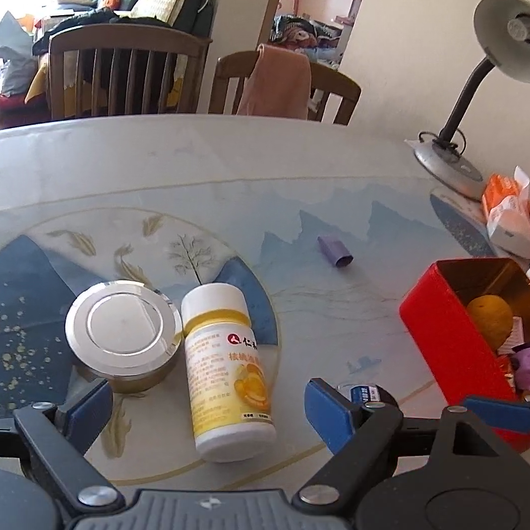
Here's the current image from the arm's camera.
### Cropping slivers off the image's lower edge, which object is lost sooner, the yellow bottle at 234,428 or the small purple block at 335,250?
the yellow bottle

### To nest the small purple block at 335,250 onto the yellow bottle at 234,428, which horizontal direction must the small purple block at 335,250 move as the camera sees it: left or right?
left

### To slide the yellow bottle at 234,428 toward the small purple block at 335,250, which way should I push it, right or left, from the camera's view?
right

